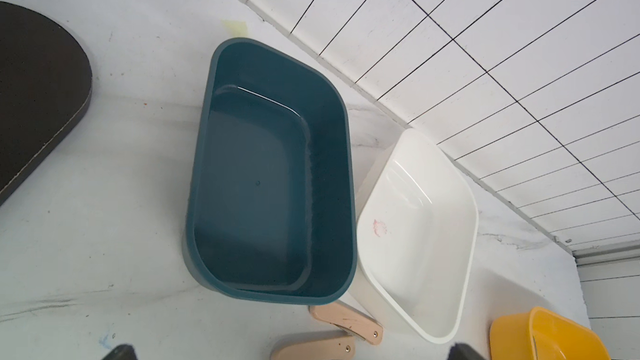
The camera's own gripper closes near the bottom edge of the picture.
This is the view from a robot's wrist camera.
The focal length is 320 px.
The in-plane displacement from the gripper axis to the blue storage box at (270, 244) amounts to 1.4 cm left and 12.1 cm down.
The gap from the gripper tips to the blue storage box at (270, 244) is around 23.9 cm.
